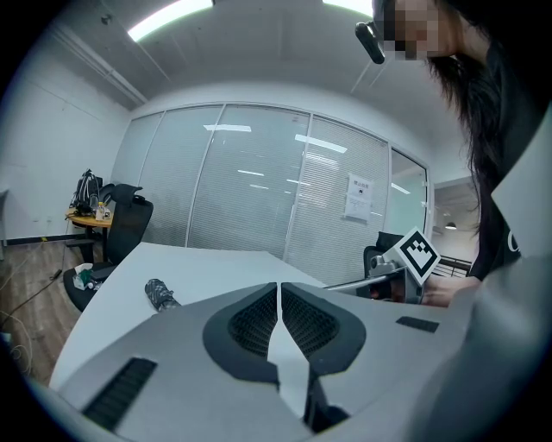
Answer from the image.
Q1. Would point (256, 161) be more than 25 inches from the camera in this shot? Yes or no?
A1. Yes

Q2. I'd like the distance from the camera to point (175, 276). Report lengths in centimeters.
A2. Looks like 44.6 centimeters.

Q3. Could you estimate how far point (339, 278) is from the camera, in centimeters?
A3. I'd estimate 128.3 centimeters.

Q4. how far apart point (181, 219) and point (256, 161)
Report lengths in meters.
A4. About 1.052 meters, straight-line.

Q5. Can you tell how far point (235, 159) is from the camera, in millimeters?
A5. It's 1283 millimeters away.

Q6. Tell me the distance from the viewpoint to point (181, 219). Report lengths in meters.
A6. Looks like 1.277 meters.

